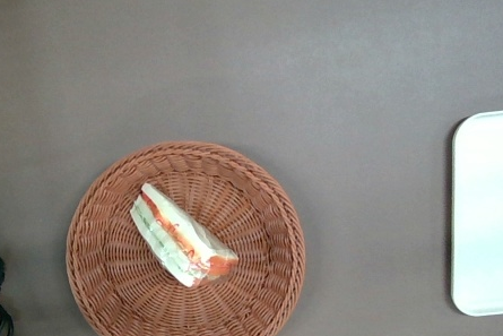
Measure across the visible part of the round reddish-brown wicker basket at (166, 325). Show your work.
Actual span ≈ 28.9 cm
Edge pixels: (67, 256), (304, 256)
Span in the image = 304 - 67 = 237 px
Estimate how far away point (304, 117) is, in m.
0.55
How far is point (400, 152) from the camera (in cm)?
55.2
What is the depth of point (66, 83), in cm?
55.0
